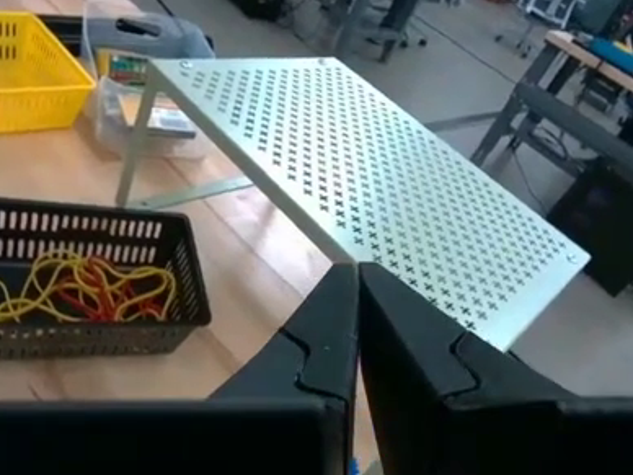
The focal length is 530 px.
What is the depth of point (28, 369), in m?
0.339
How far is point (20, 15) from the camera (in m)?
0.572
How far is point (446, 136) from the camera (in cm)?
323.5
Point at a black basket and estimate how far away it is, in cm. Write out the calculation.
Position in the image: (13, 229)
Opposite edges: (75, 206), (75, 356)
Size in pixels = 356 - 206 = 150 px
Physical size ≈ 10.9 cm
Distance = focal length × physical size / size in pixels = 530 × 10.9 / 150 = 38.5 cm
